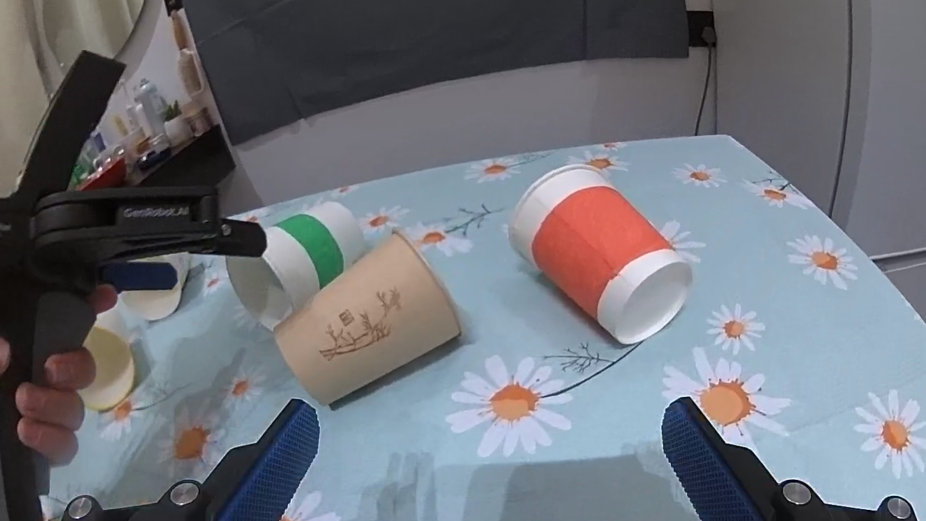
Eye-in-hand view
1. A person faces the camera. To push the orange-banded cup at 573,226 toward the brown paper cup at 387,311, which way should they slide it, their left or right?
right
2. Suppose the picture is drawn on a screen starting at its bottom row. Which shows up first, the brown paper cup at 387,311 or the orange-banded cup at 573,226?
the brown paper cup
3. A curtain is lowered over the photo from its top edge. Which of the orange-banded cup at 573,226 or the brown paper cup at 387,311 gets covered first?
the orange-banded cup
